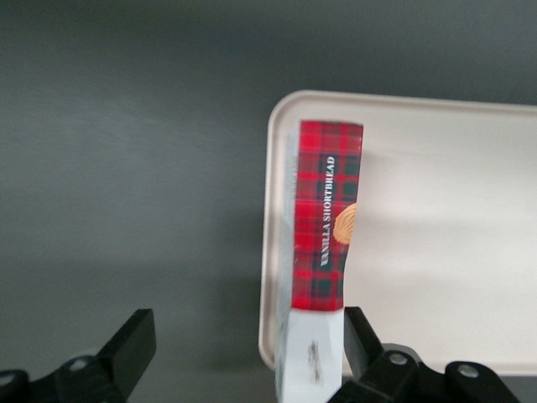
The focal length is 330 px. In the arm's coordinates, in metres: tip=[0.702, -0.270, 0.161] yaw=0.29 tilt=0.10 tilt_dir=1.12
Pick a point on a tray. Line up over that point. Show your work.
Tray: at (440, 269)
Where the gripper would land: (246, 247)
Gap right in the image ≈ 0.194 m
Gap up in the image ≈ -0.026 m
Image right, in the arm's axes = (cos(yaw), sin(yaw)) = (cos(0.29), sin(0.29)) = (0.958, 0.286)
Image up, in the arm's axes = (-sin(yaw), cos(yaw)) = (-0.286, 0.958)
Move = gap right * image right + gap up * image up = 0.194 * (0.958, 0.286) + (-0.026) * (-0.286, 0.958) = (0.193, 0.031) m
Goal = tip + move = (0.702, -0.270) + (0.193, 0.031) = (0.895, -0.239) m
Length of the move = sqrt(0.193^2 + 0.031^2) = 0.195 m
Lined up to begin with (within 0.02 m)? 0.195 >= 0.02, so no
